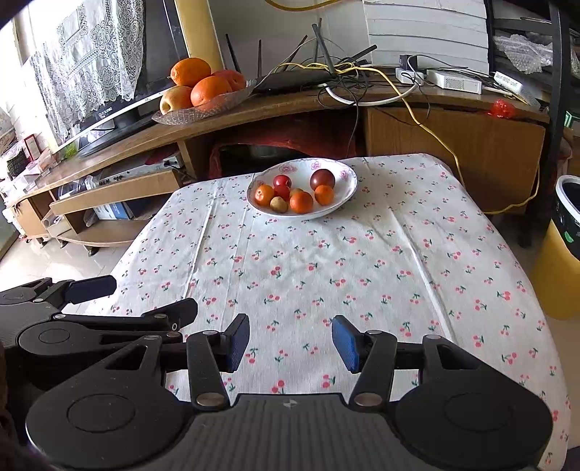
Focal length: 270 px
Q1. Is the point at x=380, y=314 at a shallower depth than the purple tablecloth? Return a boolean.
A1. I'd need a view that shows the purple tablecloth, and this one doesn't.

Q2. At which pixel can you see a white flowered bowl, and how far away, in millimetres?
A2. x=346, y=180, 432 mm

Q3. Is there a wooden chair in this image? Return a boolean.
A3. false

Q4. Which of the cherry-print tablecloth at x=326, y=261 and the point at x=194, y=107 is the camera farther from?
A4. As for the cherry-print tablecloth at x=326, y=261 and the point at x=194, y=107, the farther away is the point at x=194, y=107.

